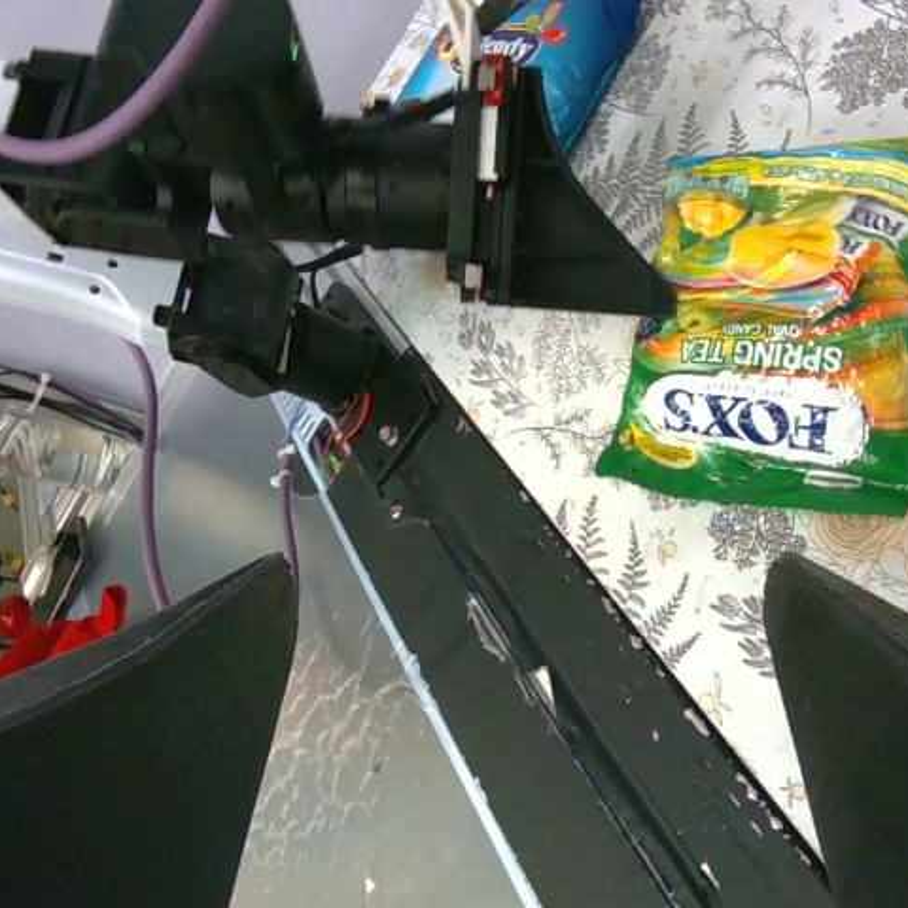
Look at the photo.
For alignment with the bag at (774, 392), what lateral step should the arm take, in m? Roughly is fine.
0.10 meters to the right

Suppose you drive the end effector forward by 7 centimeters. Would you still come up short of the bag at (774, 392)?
yes

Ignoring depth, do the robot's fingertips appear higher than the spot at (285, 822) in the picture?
yes

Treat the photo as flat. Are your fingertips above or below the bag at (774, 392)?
below

